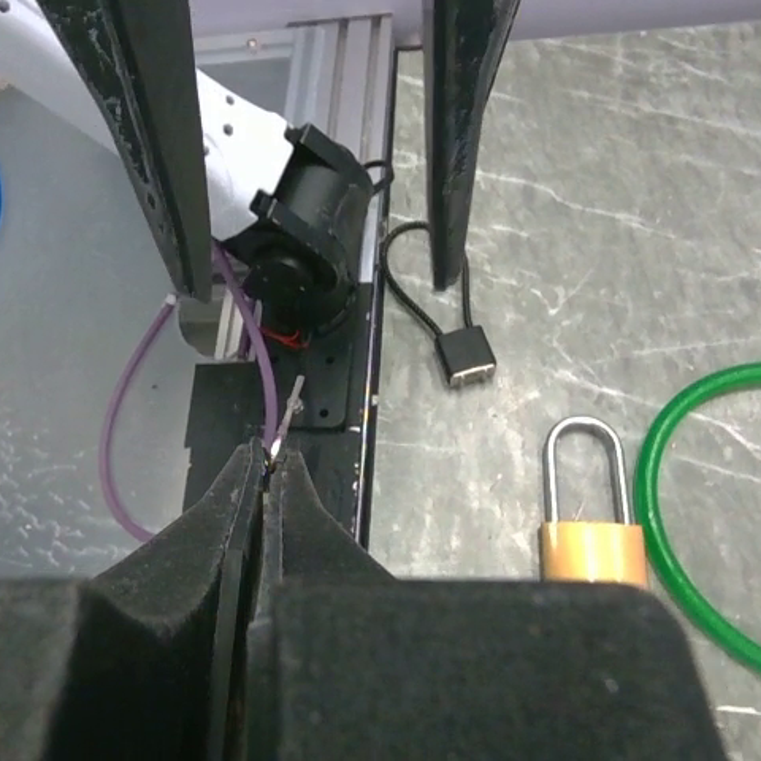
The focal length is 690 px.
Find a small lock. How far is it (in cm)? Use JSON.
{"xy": [593, 550], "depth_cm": 39.4}
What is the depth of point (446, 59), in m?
0.111
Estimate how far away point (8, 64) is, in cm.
32.9
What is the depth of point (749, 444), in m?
0.417
